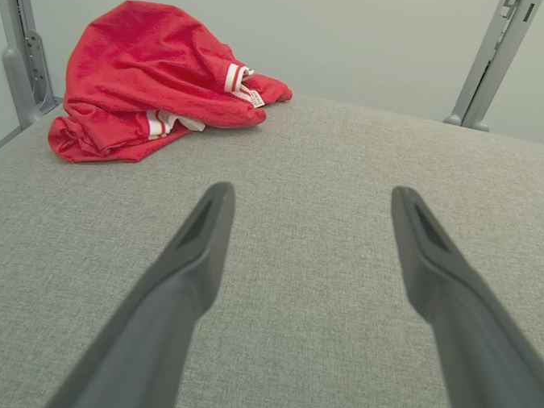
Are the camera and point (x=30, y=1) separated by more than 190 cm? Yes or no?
No.
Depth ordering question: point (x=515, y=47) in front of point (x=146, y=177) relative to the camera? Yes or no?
No.
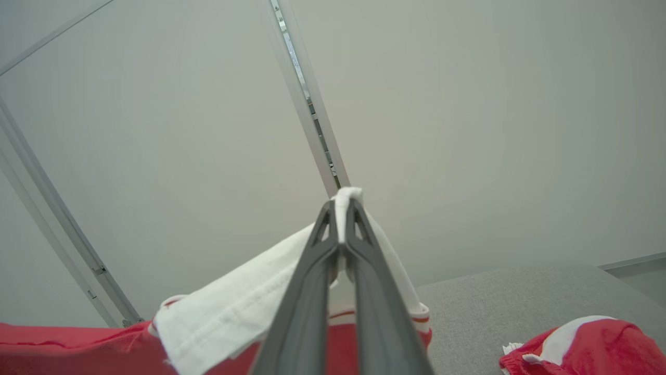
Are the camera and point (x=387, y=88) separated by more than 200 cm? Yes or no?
No.
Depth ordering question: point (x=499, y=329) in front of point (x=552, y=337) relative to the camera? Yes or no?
No.
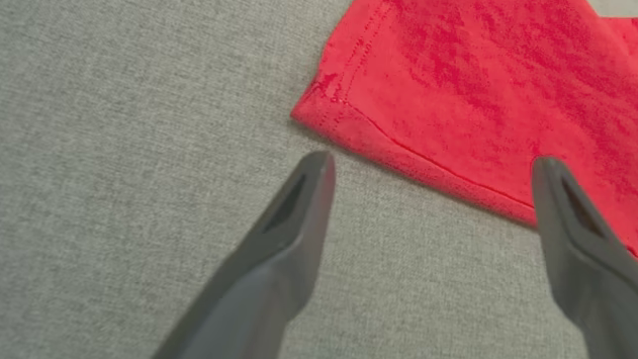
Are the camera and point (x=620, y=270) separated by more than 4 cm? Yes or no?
Yes.
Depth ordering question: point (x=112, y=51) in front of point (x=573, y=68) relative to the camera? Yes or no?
Yes.
